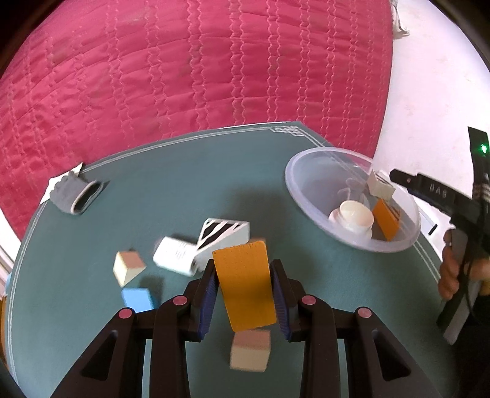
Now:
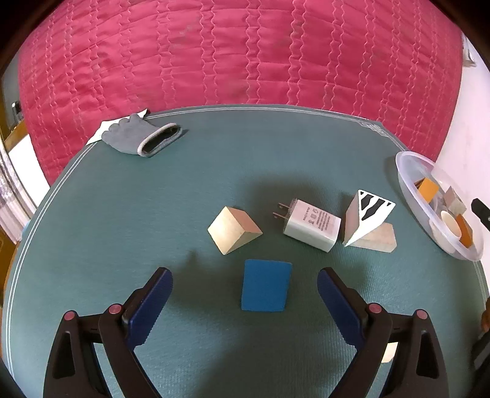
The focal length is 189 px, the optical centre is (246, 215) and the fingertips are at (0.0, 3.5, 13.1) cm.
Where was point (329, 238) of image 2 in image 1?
[184, 265]
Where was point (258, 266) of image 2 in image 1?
[128, 295]
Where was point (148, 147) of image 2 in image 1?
[79, 206]
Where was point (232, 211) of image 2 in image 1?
[122, 255]
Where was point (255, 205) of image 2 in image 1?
[145, 244]
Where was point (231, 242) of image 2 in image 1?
[123, 278]
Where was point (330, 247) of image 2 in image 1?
[189, 272]
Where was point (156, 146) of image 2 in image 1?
[85, 203]
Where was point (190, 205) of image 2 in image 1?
[104, 252]
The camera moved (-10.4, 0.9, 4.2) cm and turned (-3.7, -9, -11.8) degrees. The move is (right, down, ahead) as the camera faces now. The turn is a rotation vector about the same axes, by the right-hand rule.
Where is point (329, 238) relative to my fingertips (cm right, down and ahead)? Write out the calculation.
In image 1: (184, 265)
Lens distortion: too large to triangulate
Estimated depth ≈ 13.7 cm
Right of the camera ≈ 6.5 cm
Down from the camera ≈ 1.8 cm
Offset = (right, down, depth) − fingertips = (6.5, 1.8, 13.7) − (0.0, 3.5, 13.1) = (6.5, -1.7, 0.6) cm
Between the fingers? no
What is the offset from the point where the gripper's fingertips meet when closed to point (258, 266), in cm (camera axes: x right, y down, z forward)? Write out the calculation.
In image 1: (128, 295)
Lens distortion: too large to triangulate
Estimated depth ≈ 11.6 cm
Right of the camera ≈ 0.7 cm
Down from the camera ≈ 3.3 cm
Offset = (right, down, depth) − fingertips = (0.7, 3.3, 11.6) − (0.0, 3.5, 13.1) = (0.7, -0.2, -1.5) cm
Between the fingers? yes
